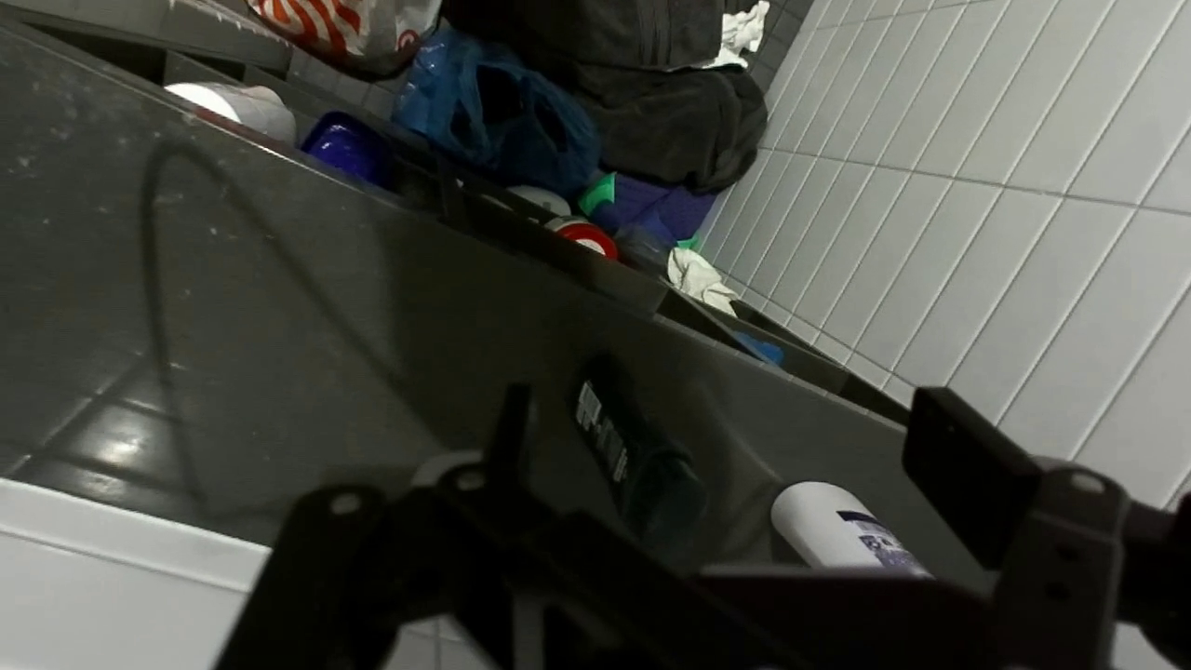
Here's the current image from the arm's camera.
Based on the photo, the length of the blue bag near (543, 150) is estimated at 337 mm.
Taking depth into account, the white bottle near (829, 527) and the blue bag near (543, 150) are 764 mm apart.
